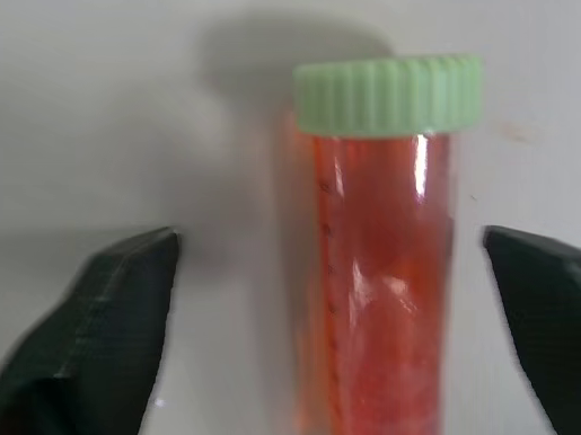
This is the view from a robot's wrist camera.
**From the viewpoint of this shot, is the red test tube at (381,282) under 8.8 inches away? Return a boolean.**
true

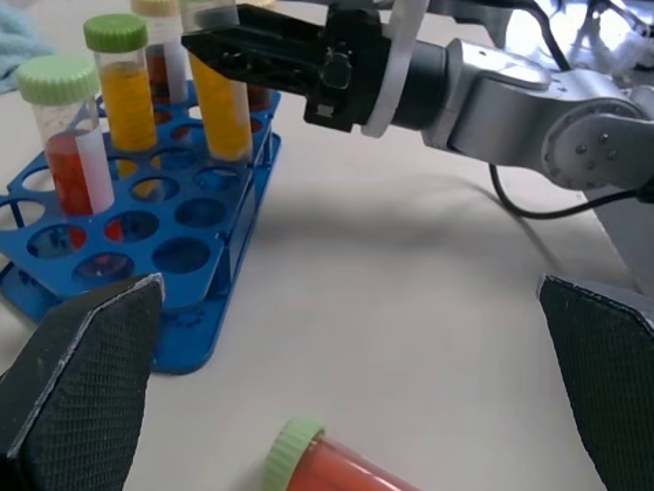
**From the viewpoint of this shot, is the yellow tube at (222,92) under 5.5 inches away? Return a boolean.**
false

